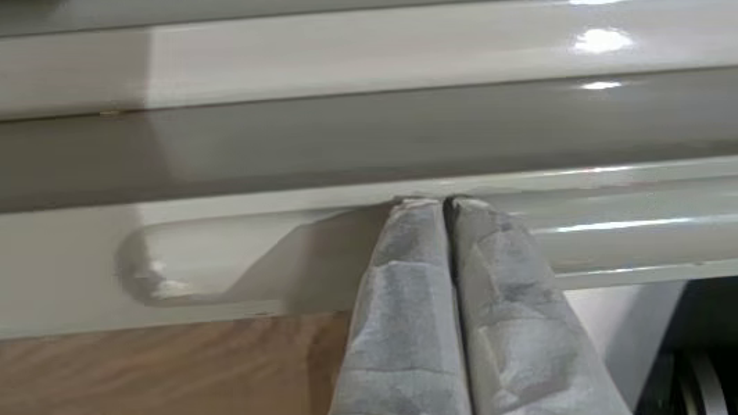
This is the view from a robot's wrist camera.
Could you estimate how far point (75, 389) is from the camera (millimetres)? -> 788 mm
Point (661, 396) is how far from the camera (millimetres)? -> 574 mm
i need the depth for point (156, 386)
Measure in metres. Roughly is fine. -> 0.79 m
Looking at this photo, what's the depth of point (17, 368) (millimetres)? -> 778 mm
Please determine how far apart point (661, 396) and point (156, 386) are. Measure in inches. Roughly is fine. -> 17 in
